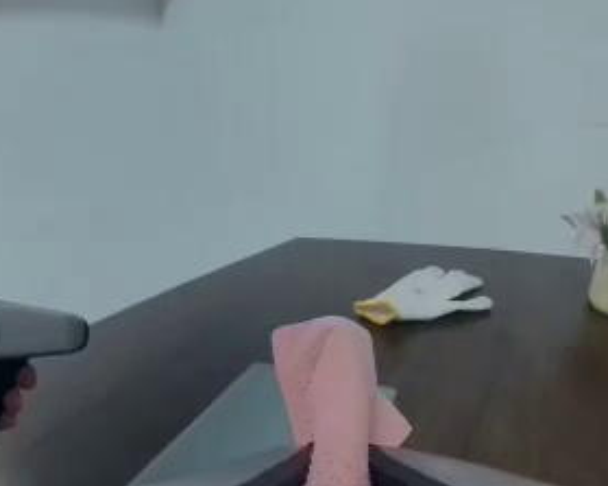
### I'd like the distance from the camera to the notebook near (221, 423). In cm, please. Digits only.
25.0

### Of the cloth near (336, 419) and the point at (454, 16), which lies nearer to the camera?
cloth near (336, 419)

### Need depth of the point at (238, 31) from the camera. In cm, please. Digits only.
94.4

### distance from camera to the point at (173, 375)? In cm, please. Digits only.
35.0

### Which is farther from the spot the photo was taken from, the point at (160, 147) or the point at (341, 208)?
point at (160, 147)

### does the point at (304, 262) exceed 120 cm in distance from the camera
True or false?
false

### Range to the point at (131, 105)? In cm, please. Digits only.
112.4

